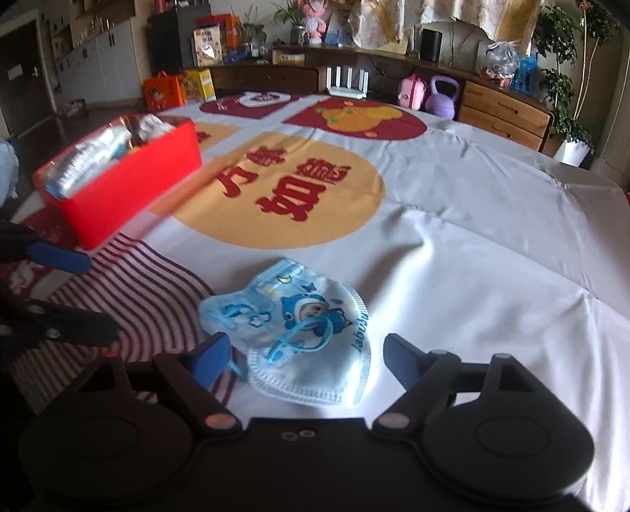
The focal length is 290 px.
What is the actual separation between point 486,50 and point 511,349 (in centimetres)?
187.3

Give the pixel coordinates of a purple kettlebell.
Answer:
(443, 96)

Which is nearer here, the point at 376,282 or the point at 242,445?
the point at 242,445

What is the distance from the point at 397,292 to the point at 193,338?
144 mm

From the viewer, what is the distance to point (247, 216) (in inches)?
10.37

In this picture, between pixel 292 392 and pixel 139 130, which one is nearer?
pixel 292 392

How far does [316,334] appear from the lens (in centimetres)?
16.7

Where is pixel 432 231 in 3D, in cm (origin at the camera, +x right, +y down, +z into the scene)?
(11.0, -3.3, 24.5)

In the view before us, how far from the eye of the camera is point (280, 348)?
0.507 ft

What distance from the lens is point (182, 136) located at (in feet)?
0.925

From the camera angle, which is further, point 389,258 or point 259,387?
point 389,258

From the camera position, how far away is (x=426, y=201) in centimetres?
28.6

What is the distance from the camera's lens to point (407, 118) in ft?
1.522

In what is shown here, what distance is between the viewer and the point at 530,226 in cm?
26.9

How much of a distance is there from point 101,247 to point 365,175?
0.965 feet

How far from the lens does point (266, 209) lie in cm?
27.0

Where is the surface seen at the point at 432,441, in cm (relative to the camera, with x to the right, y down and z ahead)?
(2.4, 3.4, 4.7)

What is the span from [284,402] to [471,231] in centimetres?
22.5
